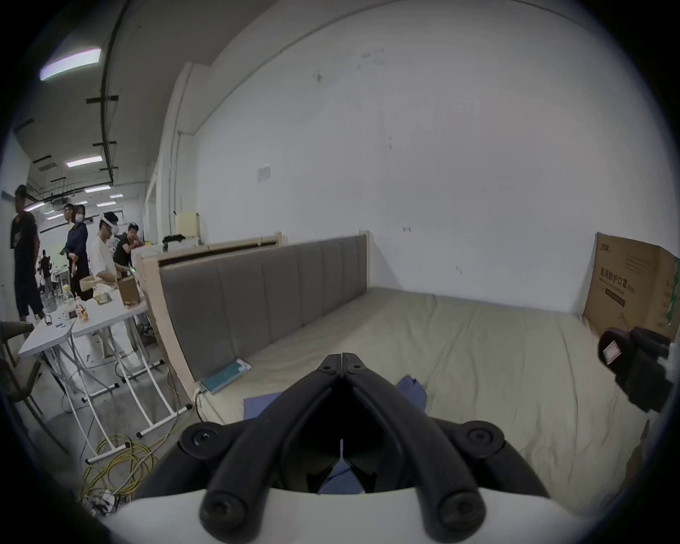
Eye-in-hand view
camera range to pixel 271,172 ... 173.0 centimeters.
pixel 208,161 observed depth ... 253.2 centimeters.
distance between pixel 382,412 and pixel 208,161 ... 380.5 centimeters.
